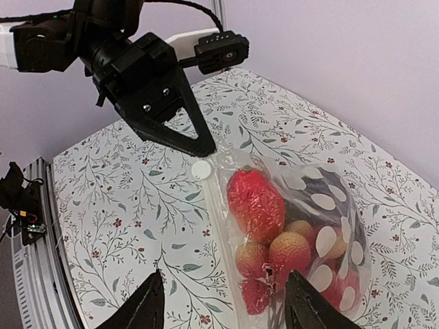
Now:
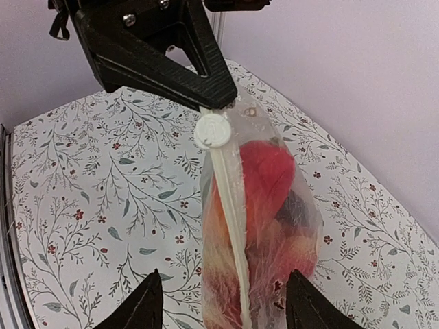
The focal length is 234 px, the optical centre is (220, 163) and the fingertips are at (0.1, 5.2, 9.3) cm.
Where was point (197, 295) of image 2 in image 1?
[224, 280]
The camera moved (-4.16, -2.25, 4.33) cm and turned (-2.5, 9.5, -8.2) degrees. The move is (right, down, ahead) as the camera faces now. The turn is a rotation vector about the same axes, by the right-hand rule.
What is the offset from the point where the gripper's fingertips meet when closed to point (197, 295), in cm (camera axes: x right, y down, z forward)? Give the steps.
Same point in image 1: (224, 280)
Lens distortion: too large to triangulate
Estimated depth ≈ 28.7 cm
Right of the camera ≈ -3.1 cm
Down from the camera ≈ 18.2 cm
From the fingertips = (right, down, depth) − fingertips = (-3.1, 18.2, 28.7) − (0.1, 5.2, 9.3) = (-3.2, 13.0, 19.4) cm
Would closing now pinch that exact spot? no
